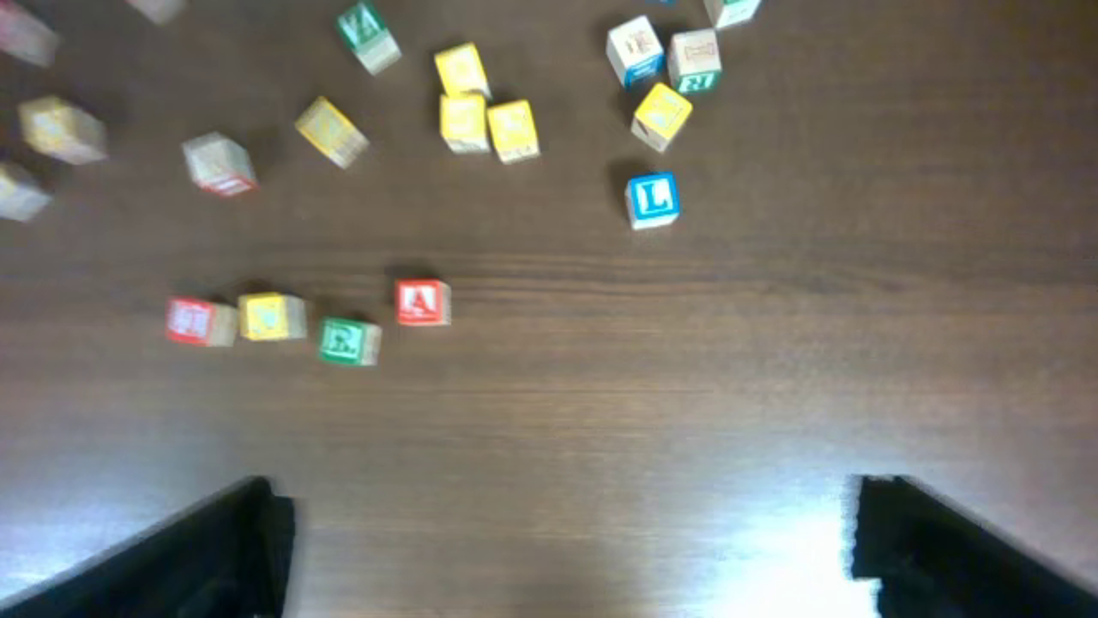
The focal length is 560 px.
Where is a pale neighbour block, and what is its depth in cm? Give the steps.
Position in the image: (508, 117)
Edges: (506, 103), (520, 160)
Size in pixels = √((520 − 506)² + (160 − 103)²) = 59 px
Real size ≈ 4.1 cm
Distance from the camera = focal length × real size ÷ size in pixels = 560 × 4.1 ÷ 59 = 38.9 cm
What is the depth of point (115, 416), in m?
0.431
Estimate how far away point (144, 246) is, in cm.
43.9
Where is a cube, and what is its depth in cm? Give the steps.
Position in the image: (635, 50)
Edges: (611, 63), (657, 40)
Size in pixels = √((657 − 611)² + (63 − 40)²) = 51 px
Real size ≈ 3.6 cm
Distance from the camera = focal length × real size ÷ size in pixels = 560 × 3.6 ÷ 51 = 39.5 cm
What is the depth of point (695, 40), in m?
0.397
